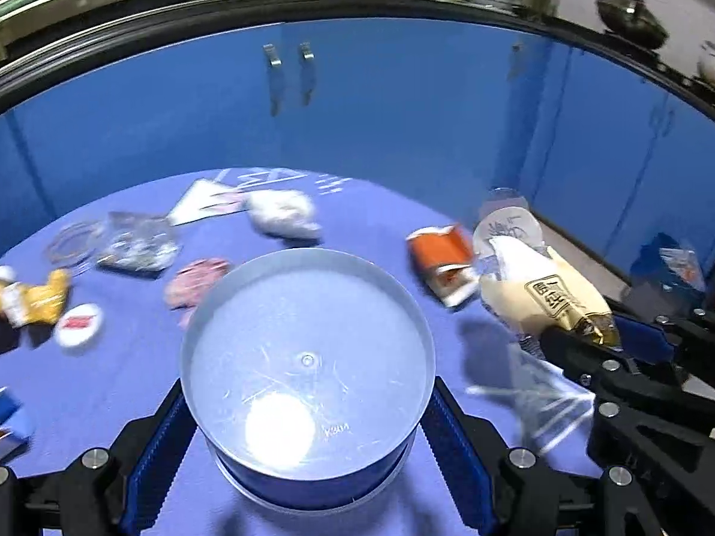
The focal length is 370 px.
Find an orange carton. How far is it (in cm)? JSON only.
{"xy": [442, 261], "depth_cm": 23.8}
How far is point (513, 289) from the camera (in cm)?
15.3
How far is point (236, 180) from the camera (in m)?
0.373
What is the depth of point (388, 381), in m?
0.094
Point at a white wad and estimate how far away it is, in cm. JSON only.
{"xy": [280, 213], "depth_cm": 28.8}
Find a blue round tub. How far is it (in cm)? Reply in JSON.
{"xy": [307, 372], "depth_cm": 9.7}
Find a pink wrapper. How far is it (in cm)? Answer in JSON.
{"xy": [193, 285], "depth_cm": 24.8}
